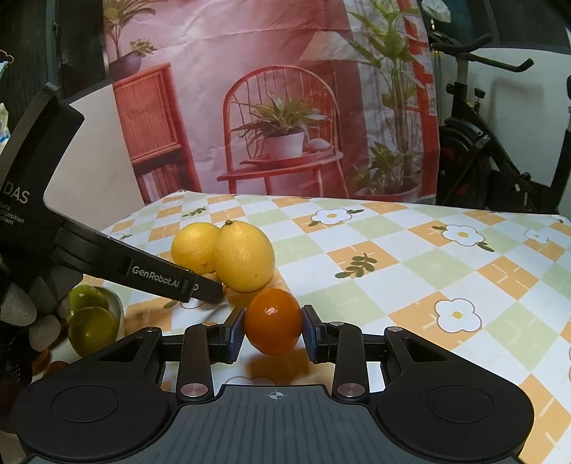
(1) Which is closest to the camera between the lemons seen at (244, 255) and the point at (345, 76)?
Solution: lemons seen at (244, 255)
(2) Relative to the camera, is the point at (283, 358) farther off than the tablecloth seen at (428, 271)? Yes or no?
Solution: No
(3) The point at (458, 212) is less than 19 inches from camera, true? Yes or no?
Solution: Yes
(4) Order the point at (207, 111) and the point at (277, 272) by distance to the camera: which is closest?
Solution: point at (277, 272)
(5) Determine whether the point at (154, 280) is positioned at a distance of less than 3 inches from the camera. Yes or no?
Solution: No
